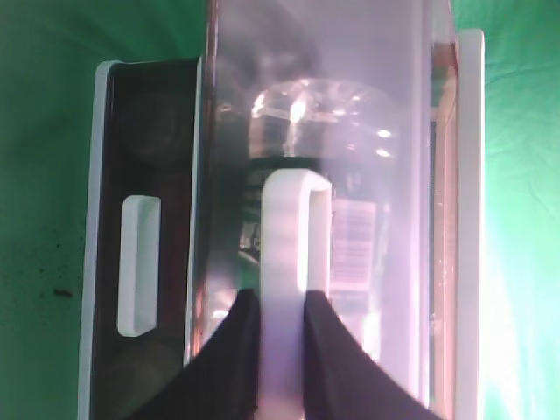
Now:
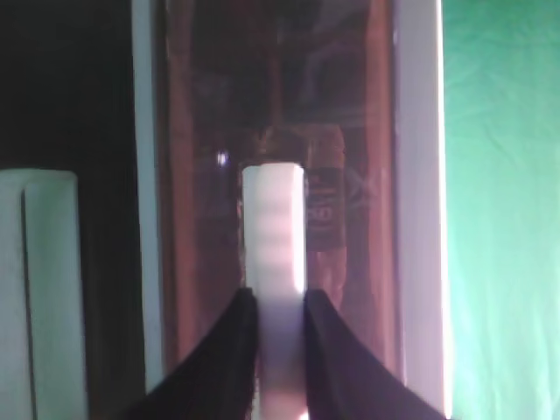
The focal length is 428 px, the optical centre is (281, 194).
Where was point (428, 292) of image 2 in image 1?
[473, 275]
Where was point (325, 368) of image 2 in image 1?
on the gripper
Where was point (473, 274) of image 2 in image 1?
[515, 295]
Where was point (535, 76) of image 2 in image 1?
out of view
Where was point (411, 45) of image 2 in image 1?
[468, 144]
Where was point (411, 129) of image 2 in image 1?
[467, 187]
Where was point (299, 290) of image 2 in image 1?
moved
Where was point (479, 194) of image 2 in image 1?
[522, 234]
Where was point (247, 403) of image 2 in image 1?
on the gripper
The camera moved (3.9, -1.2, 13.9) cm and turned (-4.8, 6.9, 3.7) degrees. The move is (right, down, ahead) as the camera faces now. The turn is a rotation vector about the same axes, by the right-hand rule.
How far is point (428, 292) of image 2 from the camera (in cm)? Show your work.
In image 1: (473, 275)
Lens distortion: small
Corrected for the turn = (473, 275) rotated by (4.8, -6.9, -3.7) degrees = (416, 225)
Disparity in y = 225 - 292 = -67 px
Pixels from centre = 225 - 194 = 31 px
Depth = (focal length * move down - pixels from centre * move ahead) / disparity = (428 * (-1.2) - 31 * 13.9) / (-67) = (-513.6 - 430.9) / (-67) = -944.5 / (-67) = 14.1 cm
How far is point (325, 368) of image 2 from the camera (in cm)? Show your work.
In image 1: it moves with the camera, so can't triangulate
Estimated depth ~ 8.1 cm
